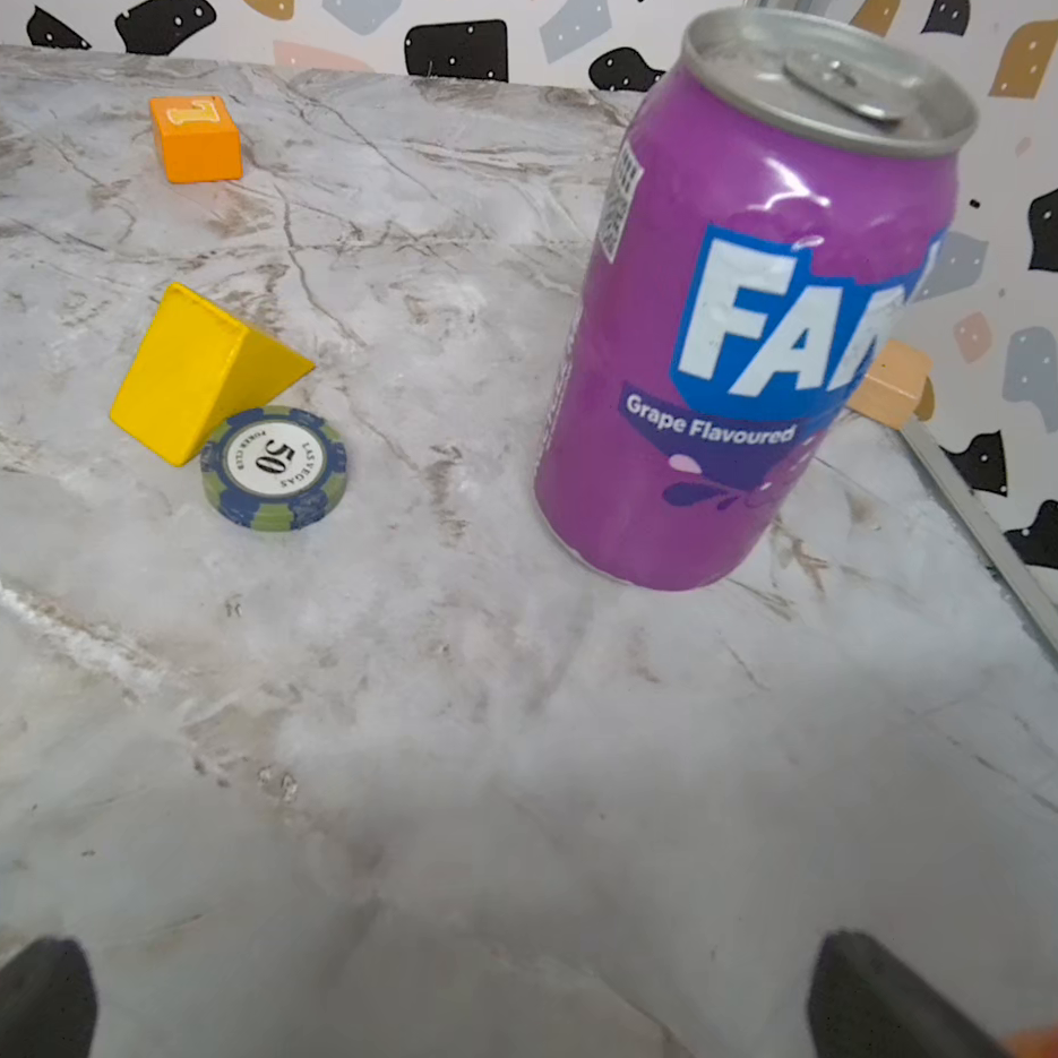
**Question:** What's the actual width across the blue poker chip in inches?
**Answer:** 1.5

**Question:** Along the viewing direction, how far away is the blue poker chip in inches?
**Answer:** 8.4

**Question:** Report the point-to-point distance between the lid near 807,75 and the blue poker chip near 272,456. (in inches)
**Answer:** 5.8

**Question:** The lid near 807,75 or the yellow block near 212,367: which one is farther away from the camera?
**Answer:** yellow block

